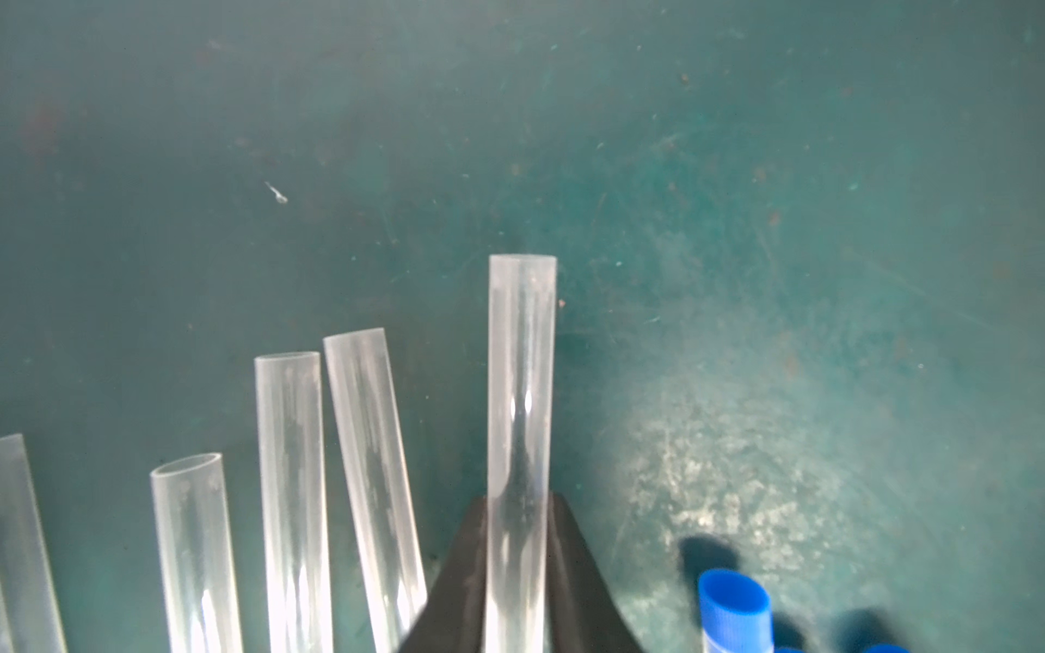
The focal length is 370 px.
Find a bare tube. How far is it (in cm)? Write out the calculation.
Pixel: (357, 352)
Edges: (350, 496), (408, 486)
Span in the image = √((408 - 350)² + (496 - 486)²) = 59 px
True span ≈ 1.7 cm
Distance = focal length · true span / span in the image = 370 · 1.7 / 59 = 10.7 cm
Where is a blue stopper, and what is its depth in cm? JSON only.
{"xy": [735, 599], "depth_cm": 8.8}
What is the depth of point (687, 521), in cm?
9.6
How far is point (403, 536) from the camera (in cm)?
10.2
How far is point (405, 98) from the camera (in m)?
0.10
